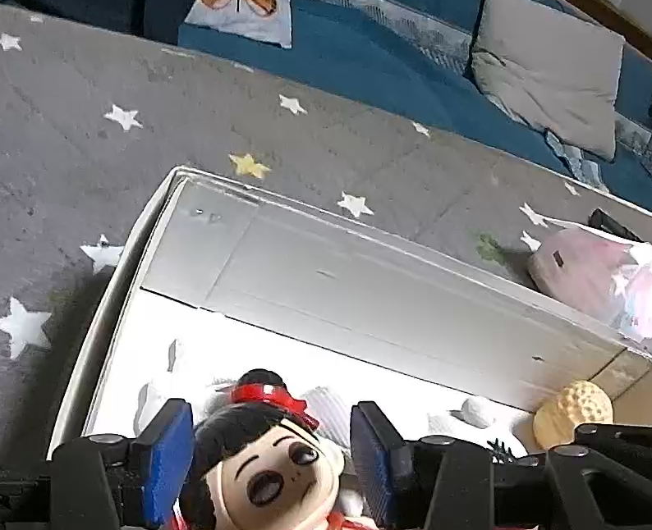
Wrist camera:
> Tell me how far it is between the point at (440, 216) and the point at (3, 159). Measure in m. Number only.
0.301
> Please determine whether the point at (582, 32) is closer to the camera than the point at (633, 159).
Yes
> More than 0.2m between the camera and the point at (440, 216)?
Yes
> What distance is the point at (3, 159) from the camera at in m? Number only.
0.288
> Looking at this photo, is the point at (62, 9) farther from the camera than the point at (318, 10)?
No
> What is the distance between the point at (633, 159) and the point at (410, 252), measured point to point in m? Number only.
2.245
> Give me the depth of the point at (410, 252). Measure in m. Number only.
0.262
